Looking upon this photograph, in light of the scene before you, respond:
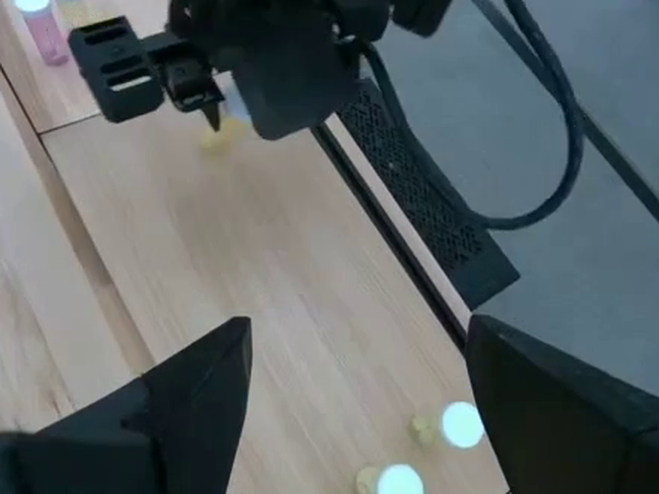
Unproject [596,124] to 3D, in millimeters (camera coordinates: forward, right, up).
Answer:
(1790, 974, 446)

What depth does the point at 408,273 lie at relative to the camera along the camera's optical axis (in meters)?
0.40

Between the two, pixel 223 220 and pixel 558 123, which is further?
pixel 558 123

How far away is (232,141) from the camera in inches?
16.03

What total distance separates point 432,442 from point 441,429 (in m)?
0.06

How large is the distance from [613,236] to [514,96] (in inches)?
23.42

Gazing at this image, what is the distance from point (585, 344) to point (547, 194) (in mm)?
496

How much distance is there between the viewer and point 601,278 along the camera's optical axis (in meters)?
1.53

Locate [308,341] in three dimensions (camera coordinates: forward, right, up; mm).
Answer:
(355, -16, -69)

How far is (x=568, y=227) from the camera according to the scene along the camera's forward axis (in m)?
1.58

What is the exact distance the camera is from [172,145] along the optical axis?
39.4 centimetres

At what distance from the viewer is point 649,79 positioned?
1943mm

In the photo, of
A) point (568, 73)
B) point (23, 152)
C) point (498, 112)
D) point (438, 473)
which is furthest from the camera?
point (568, 73)

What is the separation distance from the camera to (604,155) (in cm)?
173.6

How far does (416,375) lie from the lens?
36.0 cm

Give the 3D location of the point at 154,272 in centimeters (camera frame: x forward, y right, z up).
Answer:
(35.2, -12.8, -1.9)

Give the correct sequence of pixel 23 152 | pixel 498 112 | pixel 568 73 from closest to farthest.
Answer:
pixel 23 152 → pixel 498 112 → pixel 568 73

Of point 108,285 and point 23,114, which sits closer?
point 108,285

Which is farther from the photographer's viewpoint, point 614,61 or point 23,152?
point 614,61

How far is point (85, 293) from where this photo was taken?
375 millimetres

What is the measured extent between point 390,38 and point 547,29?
68.4cm

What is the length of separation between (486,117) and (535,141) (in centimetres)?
19.0

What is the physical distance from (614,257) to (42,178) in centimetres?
164.5
